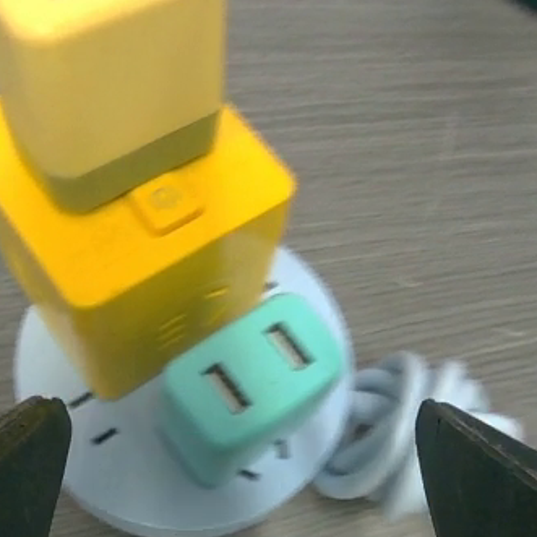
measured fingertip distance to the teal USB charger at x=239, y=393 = 1.0cm.
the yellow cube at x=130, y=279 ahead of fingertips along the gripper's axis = 1.5cm.
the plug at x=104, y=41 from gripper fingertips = 8.5cm.
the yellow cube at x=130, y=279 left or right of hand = Left.
